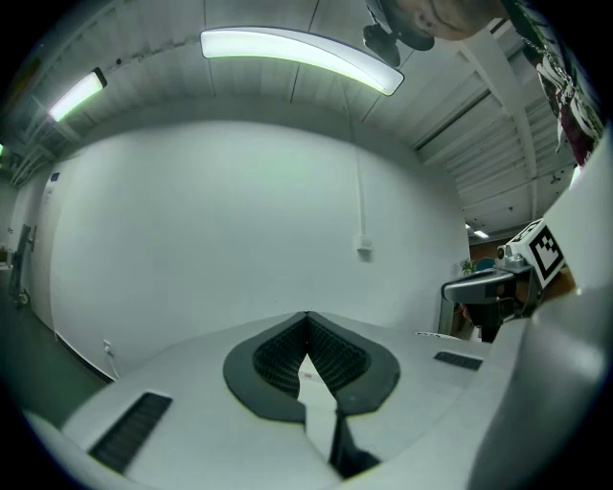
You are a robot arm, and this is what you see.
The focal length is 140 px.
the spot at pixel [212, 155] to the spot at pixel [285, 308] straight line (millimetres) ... 1026
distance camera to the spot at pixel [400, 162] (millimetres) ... 1161
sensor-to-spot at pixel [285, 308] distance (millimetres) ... 712
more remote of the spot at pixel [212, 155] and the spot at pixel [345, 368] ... spot at pixel [212, 155]
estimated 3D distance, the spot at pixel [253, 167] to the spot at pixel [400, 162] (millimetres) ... 1358
